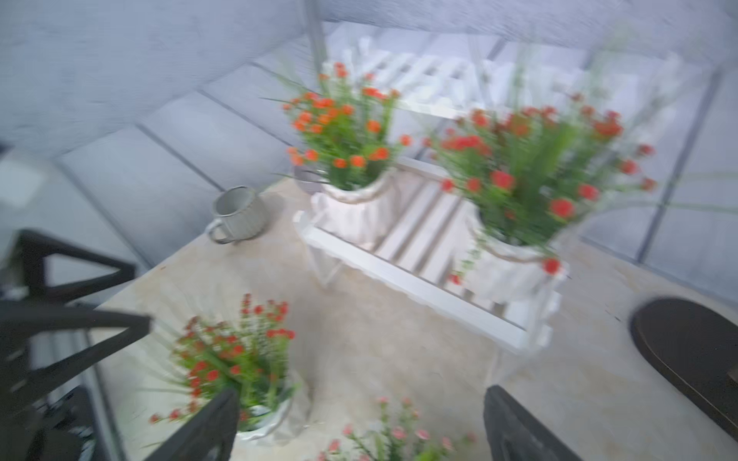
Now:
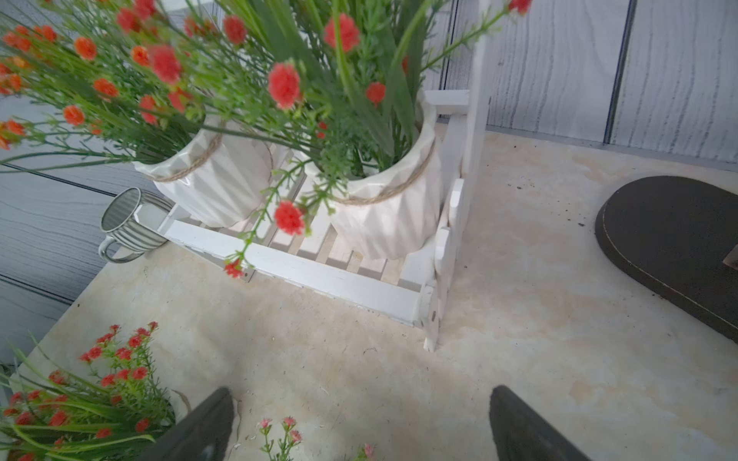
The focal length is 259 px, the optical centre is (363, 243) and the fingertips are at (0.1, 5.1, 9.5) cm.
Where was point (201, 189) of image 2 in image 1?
[364, 215]
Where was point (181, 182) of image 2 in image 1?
[357, 207]
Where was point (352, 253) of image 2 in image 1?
[465, 290]
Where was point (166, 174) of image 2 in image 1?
[350, 199]
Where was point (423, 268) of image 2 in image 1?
[522, 315]
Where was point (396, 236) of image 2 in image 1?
[516, 288]
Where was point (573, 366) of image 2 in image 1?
[606, 429]
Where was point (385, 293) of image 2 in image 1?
[497, 325]
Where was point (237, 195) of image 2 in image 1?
[378, 226]
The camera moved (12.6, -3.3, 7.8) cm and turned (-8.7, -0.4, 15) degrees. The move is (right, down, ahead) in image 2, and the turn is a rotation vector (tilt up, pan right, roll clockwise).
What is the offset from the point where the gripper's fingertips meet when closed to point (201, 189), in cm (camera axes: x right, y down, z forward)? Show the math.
Match in image 1: (364, 215)
Lens distortion: small
Corrected for the turn = (364, 215) rotated by (8.7, 0.4, -15) degrees = (353, 175)
Shift in x = 353 - 201 = 152 px
Pixels from centre = 353 - 363 = -10 px
Depth = (focal length × move right - pixels from centre × move ahead) / shift = (259 × 12.6 - (-10) × 7.8) / 152 = (3263.4 - (-78)) / 152 = 3341.4 / 152 = 22.0 cm
Right of the camera ≈ -13.8 cm
Down from the camera ≈ -4.3 cm
Offset = (right, down, depth) - fingertips = (-13.8, -4.3, 22.0) - (0.1, 5.1, 9.5) = (-13.9, -9.4, 12.5) cm
Would the fingertips close on that exact spot? no
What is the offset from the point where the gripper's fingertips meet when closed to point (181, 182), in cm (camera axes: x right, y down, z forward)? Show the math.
Match in image 1: (357, 207)
Lens distortion: small
Corrected for the turn = (357, 207) rotated by (8.7, 0.4, -15) degrees = (344, 169)
Shift in x = 344 - 181 = 163 px
Pixels from centre = 344 - 363 = -19 px
Depth = (focal length × move right - pixels from centre × move ahead) / shift = (259 × 12.6 - (-19) × 7.8) / 163 = (3263.4 - (-148.2)) / 163 = 3411.6 / 163 = 20.9 cm
Right of the camera ≈ -14.8 cm
Down from the camera ≈ -4.6 cm
Offset = (right, down, depth) - fingertips = (-14.8, -4.6, 20.9) - (0.1, 5.1, 9.5) = (-14.9, -9.7, 11.4) cm
Would the fingertips close on that exact spot? no
